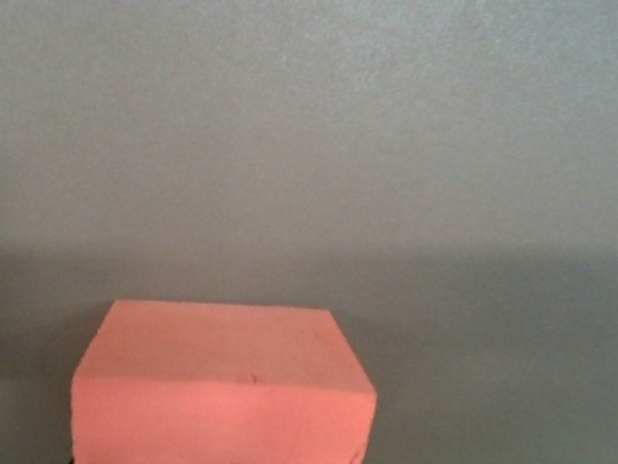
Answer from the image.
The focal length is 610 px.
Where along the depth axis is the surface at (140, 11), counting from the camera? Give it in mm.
about 160mm
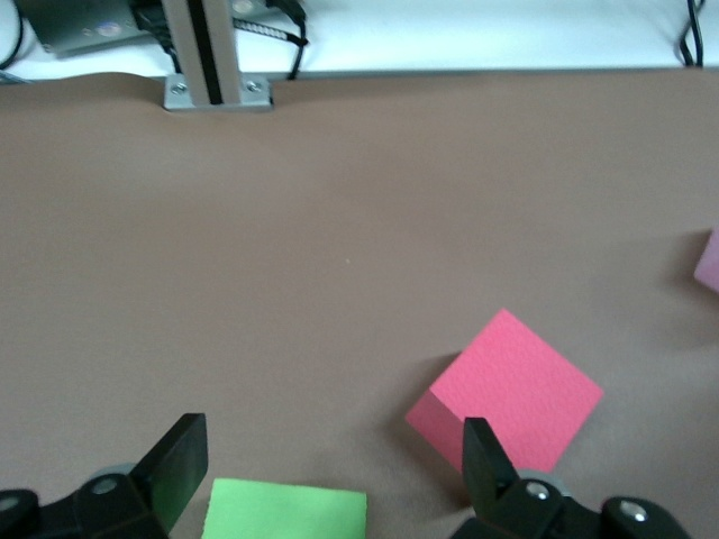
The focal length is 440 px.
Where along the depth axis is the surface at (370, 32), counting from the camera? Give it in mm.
about 429mm
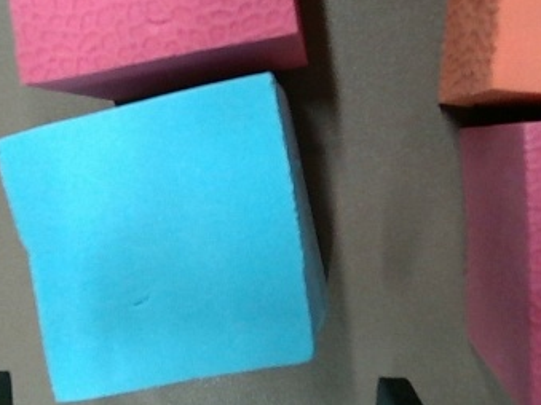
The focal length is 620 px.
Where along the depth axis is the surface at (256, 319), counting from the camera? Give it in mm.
about 128mm
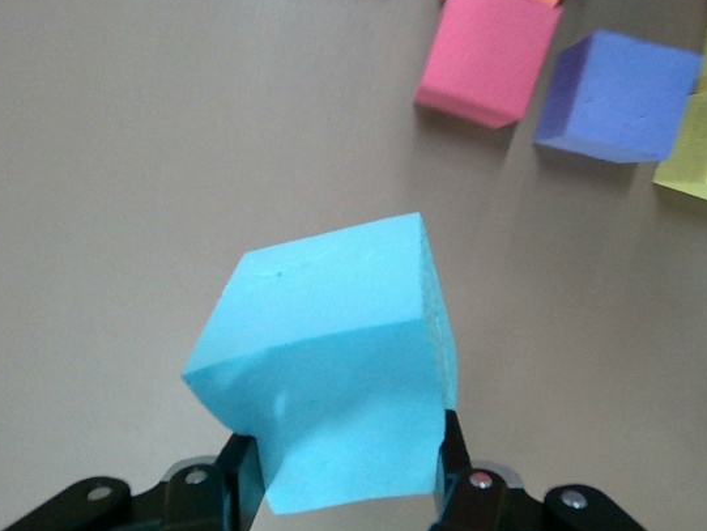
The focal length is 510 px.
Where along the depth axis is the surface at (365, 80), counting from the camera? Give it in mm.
about 329mm
